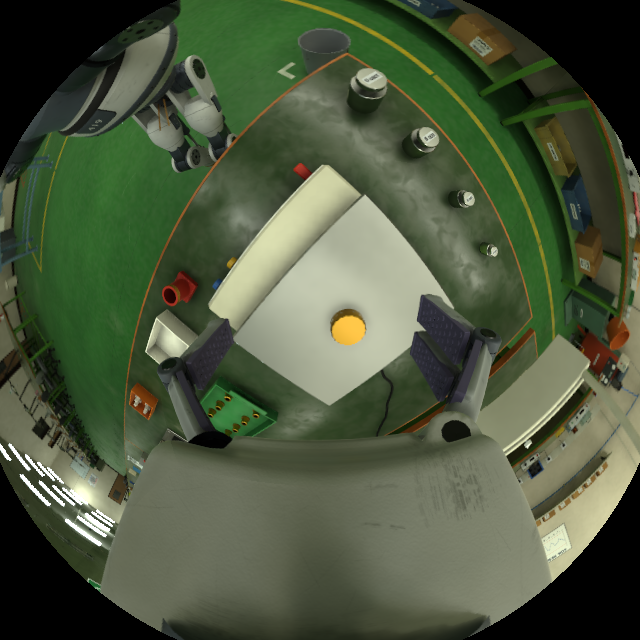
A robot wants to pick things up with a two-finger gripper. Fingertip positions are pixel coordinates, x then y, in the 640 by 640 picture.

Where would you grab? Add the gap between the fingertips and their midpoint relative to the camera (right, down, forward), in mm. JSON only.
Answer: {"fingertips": [[165, 280], [193, 303]], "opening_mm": 74, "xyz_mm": [-252, -50, 317]}

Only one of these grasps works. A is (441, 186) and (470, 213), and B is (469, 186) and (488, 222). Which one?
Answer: A

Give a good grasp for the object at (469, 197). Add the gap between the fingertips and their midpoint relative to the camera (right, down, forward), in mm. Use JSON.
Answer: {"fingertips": [[454, 184], [459, 214]], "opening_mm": 51, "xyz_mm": [222, -195, 252]}

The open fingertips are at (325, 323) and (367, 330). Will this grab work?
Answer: Yes

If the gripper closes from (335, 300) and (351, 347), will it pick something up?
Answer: Yes

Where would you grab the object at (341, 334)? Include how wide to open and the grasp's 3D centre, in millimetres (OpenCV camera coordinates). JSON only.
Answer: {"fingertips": [[322, 330], [372, 319]], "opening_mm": 65, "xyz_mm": [35, 6, 268]}

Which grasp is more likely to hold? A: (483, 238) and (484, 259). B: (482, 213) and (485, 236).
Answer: A

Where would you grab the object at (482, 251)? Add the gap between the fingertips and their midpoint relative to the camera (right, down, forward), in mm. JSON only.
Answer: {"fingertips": [[483, 237], [485, 260]], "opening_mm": 43, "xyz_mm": [302, -130, 289]}

